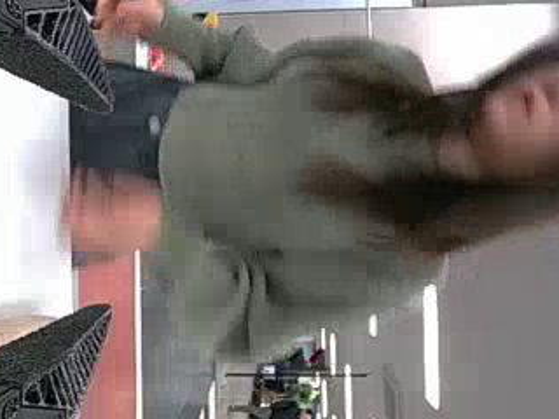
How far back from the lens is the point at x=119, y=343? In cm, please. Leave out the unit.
257

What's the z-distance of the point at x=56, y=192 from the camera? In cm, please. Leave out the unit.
49

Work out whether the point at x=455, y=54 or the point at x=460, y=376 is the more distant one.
point at x=460, y=376

